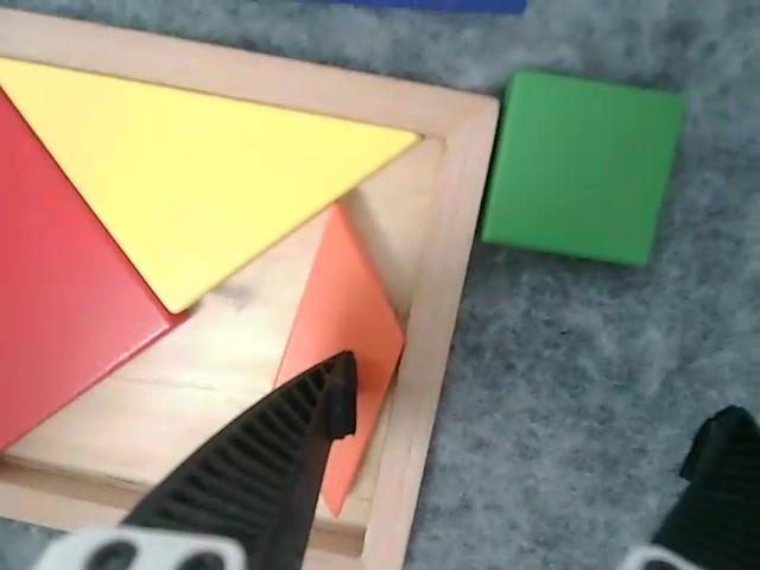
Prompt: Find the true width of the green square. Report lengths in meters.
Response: Something like 0.036 m.

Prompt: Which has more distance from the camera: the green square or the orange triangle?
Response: My answer is the orange triangle.

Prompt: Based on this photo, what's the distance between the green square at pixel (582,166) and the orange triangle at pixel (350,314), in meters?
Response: Around 0.063 m, point to point.

